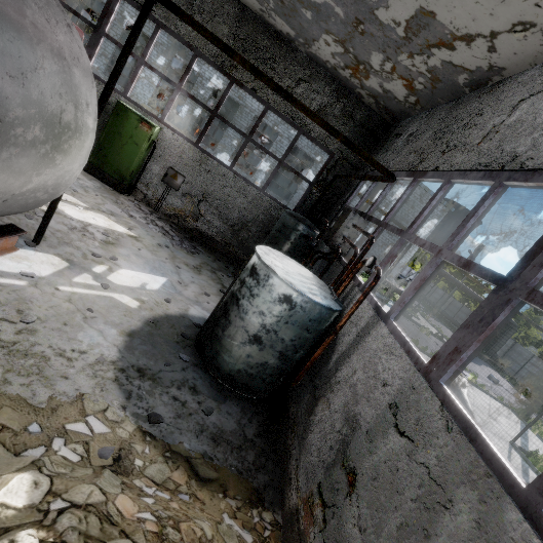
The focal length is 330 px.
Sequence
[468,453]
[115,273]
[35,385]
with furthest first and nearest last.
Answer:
1. [115,273]
2. [35,385]
3. [468,453]

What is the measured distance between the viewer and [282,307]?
530 cm

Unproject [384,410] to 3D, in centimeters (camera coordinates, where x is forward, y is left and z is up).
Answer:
(354, -126, -153)

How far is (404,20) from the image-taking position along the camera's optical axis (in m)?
5.84

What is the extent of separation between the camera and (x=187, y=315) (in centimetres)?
700

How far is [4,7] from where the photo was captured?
133 inches

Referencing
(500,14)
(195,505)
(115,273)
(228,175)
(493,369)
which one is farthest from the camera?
(493,369)

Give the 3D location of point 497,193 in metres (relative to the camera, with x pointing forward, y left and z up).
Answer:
(4.05, -2.88, 0.99)

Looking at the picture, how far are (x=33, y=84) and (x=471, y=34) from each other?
20.1ft

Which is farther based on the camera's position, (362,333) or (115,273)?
(115,273)

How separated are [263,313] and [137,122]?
8462 millimetres

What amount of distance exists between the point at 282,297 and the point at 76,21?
5863cm

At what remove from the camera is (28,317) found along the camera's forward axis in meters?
4.55

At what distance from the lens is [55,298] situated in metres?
5.22

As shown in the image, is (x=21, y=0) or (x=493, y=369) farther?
(x=493, y=369)

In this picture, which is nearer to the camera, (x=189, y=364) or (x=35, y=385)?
(x=35, y=385)

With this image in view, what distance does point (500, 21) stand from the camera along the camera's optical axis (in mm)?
4517

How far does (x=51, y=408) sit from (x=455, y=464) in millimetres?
4017

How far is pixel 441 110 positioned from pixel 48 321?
8.62m

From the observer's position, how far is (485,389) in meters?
19.8

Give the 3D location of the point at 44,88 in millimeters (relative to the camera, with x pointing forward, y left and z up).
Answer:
(3919, 2565, 2074)

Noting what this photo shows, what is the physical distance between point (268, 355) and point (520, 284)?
376 cm

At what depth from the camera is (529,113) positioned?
424 centimetres
